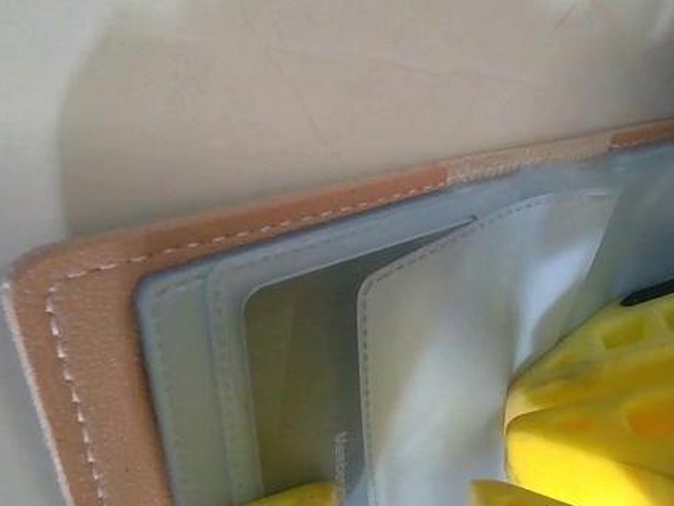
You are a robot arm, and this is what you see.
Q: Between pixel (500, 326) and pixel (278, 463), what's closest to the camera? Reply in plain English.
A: Looks like pixel (278, 463).
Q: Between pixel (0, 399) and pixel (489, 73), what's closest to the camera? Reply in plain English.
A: Looks like pixel (0, 399).
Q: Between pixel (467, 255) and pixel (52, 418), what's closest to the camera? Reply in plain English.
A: Looks like pixel (52, 418).
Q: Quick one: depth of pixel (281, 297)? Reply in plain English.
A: That's 7.8 centimeters.
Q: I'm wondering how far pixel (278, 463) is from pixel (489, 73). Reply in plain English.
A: 6.7 centimeters or so.
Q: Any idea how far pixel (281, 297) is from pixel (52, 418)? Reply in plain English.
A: 3.0 centimeters or so.
